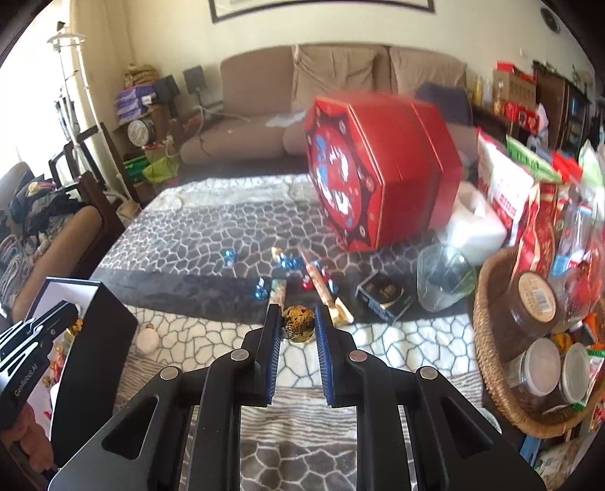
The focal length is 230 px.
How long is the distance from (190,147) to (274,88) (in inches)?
26.50

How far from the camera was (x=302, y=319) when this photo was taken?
0.389 ft

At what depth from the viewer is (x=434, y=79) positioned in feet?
3.20

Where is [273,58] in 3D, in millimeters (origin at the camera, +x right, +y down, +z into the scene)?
(-156, -1266, 1143)

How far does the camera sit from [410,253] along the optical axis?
39.6 centimetres

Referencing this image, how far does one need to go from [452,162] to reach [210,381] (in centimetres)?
36.1

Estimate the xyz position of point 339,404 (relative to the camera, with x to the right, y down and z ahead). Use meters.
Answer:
(0.014, 0.051, 0.063)

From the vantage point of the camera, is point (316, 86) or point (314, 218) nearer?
point (314, 218)

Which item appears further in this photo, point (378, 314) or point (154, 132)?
point (154, 132)

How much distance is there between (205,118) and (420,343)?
5.229 ft

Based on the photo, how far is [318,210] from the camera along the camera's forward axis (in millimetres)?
520

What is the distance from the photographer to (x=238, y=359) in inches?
2.92

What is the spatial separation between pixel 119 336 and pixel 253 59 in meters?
1.71

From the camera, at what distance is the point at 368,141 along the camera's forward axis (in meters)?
0.24

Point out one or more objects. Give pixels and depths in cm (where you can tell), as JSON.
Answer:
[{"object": "black box", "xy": [95, 363]}, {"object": "glass bowl", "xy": [444, 278]}, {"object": "gold foil ball", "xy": [299, 323], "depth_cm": 11.7}, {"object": "black packet", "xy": [384, 293], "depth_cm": 31.3}]

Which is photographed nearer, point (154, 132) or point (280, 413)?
point (280, 413)

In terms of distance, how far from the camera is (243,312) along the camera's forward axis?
351 mm

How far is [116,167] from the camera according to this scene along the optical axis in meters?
1.06
